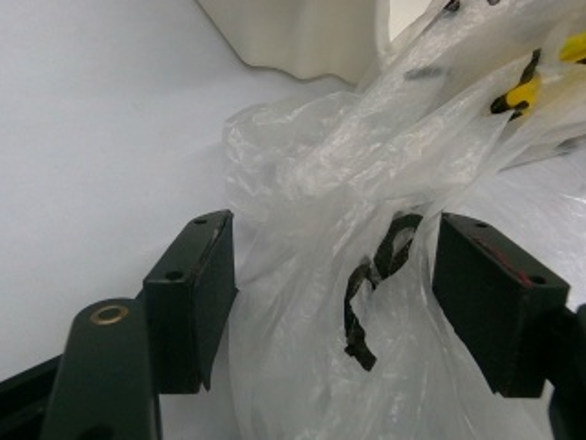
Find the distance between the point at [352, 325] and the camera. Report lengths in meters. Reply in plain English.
It's about 0.088m away.
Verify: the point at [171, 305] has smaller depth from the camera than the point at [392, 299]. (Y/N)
Y
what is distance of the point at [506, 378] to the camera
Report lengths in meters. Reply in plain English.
About 0.067m from the camera.
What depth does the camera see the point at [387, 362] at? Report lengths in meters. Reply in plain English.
Maybe 0.087m.
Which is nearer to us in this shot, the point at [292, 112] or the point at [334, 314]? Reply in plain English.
The point at [334, 314] is closer to the camera.
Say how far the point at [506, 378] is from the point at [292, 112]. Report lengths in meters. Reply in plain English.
About 0.097m, straight-line.
